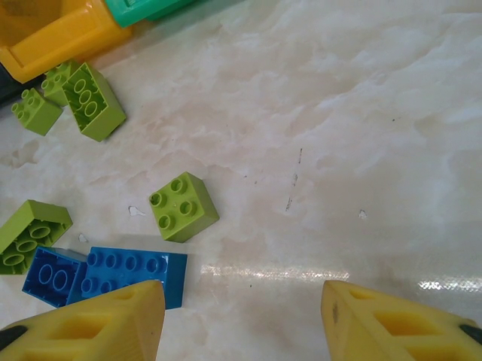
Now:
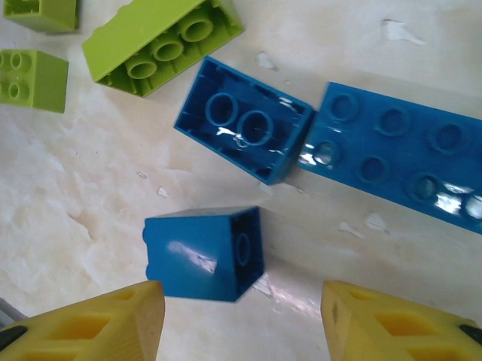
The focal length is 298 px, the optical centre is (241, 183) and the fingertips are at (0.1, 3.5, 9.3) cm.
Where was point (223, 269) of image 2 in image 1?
out of view
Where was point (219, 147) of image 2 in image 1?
[43, 295]
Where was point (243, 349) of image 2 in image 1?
out of view
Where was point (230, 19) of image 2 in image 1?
[58, 222]
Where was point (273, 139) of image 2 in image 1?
[69, 283]
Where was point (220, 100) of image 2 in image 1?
[45, 269]
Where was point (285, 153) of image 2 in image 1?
[71, 290]
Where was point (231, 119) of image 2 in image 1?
[50, 278]
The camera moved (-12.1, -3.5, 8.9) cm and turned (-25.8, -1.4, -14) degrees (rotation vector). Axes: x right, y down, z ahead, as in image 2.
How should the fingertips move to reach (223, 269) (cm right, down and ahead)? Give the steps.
Same point in image 1: out of view, so can't triangulate
Depth by eye ≈ 10.7 cm
Right of the camera = (x − centre x) × depth / focal length = (223 − 241) × 10.7 / 298 = -0.6 cm
Down from the camera = (y − centre y) × depth / focal length = (269 − 183) × 10.7 / 298 = 3.1 cm
From the fingertips = (right, down, depth) − fingertips = (-0.6, 3.1, 10.7) − (0.1, 3.5, 9.3) = (-0.7, -0.4, 1.4) cm
Between the fingers? maybe
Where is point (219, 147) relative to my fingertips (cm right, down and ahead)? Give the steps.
Same point in image 1: (43, 295)
Lens distortion: small
With the camera's turn undone = (43, 295) rotated by (25.8, 1.4, 14) degrees = (54, 109)
Shift in x = 54 − 219 = -165 px
Pixels from centre = 54 − 241 = -187 px
Depth = (focal length × move right − pixels from centre × move ahead) / shift = (298 × (-12.1) − (-187) × 8.9) / (-165) = (-3605.8 − (-1664.3)) / (-165) = -1941.5 / (-165) = 11.8 cm
Right of the camera = (x − centre x) × depth / focal length = (219 − 241) × 11.8 / 298 = -0.9 cm
Down from the camera = (y − centre y) × depth / focal length = (147 − 183) × 11.8 / 298 = -1.4 cm
From the fingertips = (right, down, depth) − fingertips = (-0.9, -1.4, 11.8) − (0.1, 3.5, 9.3) = (-1.0, -4.9, 2.5) cm
Between the fingers? no
